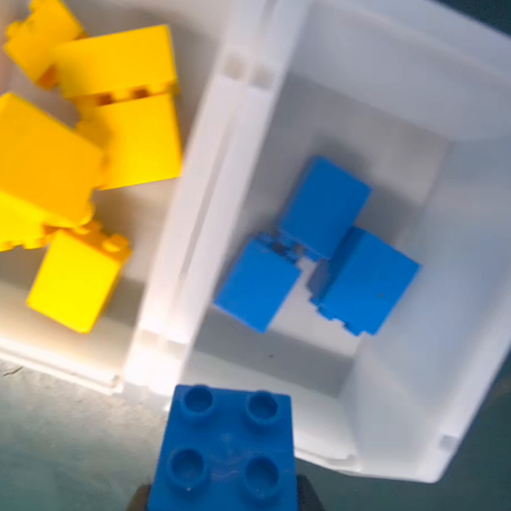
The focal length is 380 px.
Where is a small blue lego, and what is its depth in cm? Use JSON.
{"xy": [264, 275], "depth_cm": 19.4}
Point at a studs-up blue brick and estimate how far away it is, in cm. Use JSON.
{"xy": [223, 490], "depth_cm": 8.1}
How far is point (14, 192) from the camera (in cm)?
13.7
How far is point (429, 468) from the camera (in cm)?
15.1
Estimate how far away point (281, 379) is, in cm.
22.5
